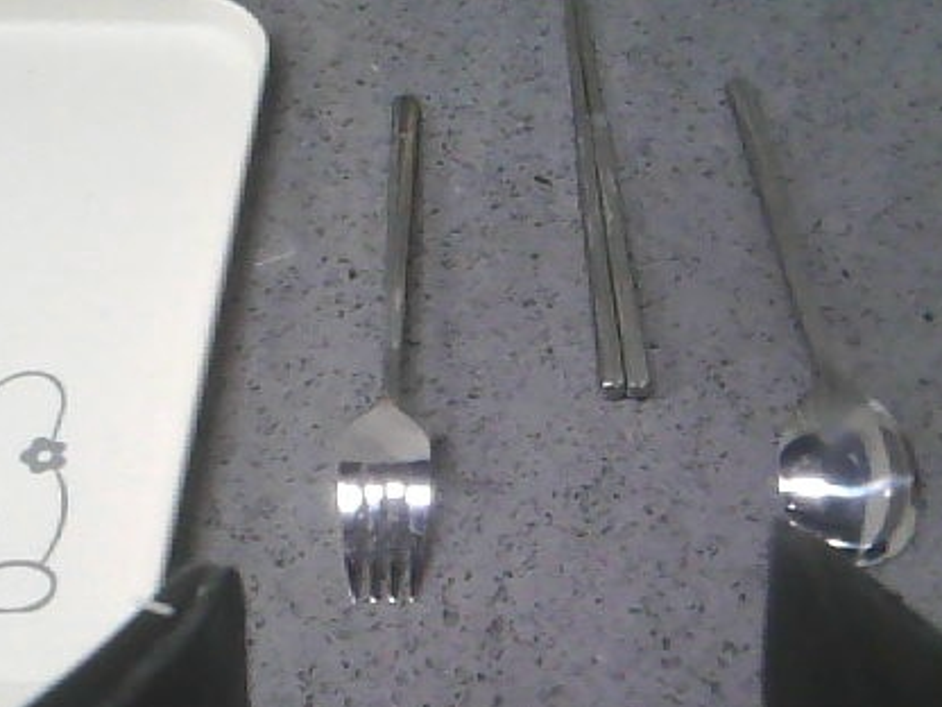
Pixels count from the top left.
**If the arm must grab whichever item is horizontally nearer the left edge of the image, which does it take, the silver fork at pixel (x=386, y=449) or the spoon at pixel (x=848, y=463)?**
the silver fork

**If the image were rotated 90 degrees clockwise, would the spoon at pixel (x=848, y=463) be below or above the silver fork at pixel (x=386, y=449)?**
below

